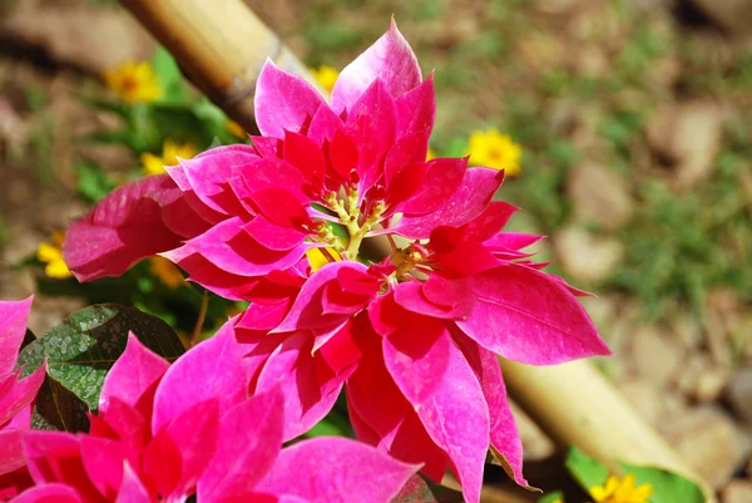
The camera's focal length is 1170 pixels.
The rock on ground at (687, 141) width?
about 7.7 cm
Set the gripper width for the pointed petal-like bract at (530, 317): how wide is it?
about 3.8 cm
